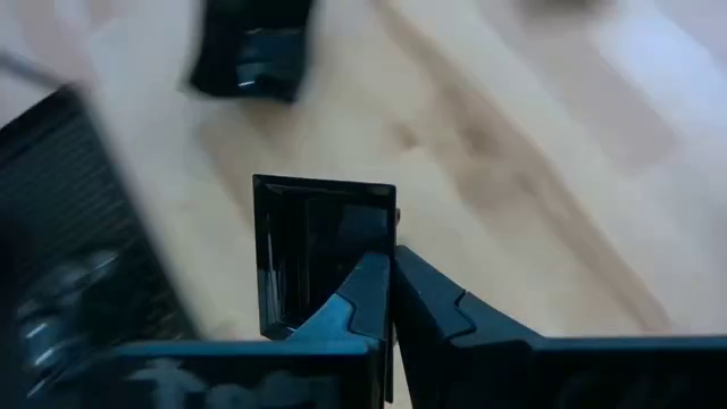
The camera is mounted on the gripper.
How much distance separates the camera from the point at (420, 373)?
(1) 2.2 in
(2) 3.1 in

2

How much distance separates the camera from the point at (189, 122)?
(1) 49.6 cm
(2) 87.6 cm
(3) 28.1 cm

3

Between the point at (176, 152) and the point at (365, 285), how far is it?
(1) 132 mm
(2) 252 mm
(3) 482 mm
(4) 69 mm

2

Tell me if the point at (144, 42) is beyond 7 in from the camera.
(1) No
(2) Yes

2

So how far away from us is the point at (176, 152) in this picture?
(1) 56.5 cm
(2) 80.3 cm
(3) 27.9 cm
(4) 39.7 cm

3

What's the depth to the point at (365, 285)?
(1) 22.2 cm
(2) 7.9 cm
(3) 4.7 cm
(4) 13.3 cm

2

